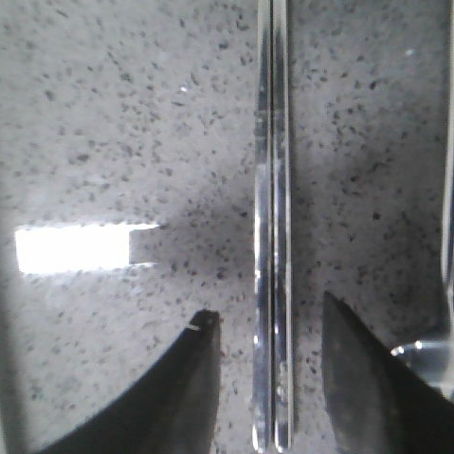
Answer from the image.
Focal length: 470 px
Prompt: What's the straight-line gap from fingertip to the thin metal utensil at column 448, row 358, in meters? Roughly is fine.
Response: I estimate 0.08 m.

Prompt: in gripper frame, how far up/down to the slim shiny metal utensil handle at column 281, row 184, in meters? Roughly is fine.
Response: Move the gripper 0.03 m up.

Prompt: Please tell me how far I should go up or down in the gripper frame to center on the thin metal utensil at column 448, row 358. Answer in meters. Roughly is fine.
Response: Go 0.03 m down.

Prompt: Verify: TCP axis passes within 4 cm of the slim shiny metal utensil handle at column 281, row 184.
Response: yes

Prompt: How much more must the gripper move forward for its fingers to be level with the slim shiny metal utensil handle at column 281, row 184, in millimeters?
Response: 48 mm or so.

